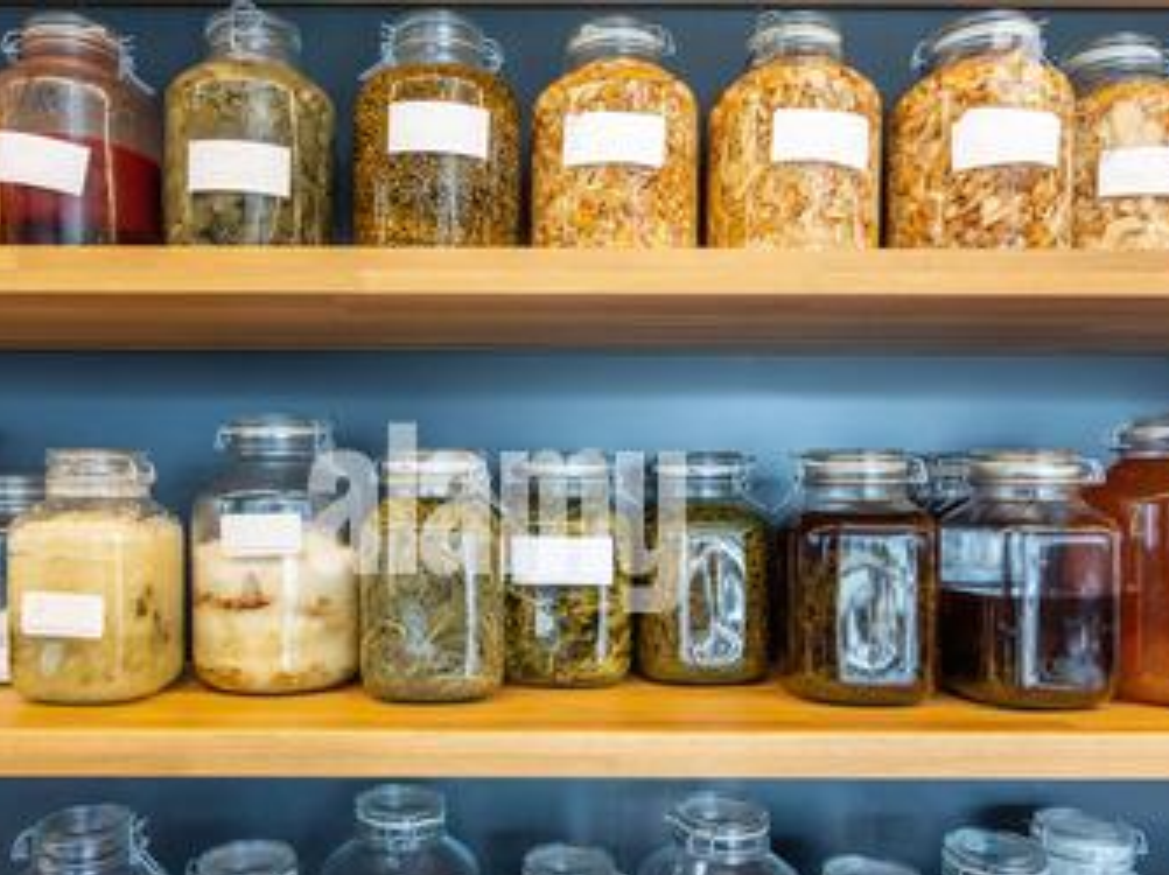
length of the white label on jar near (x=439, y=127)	8.1 centimeters
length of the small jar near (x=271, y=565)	23.5 centimeters
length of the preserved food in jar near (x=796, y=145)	19.4 centimeters
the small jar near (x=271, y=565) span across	13.9 centimeters
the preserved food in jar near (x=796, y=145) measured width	13.6 centimeters
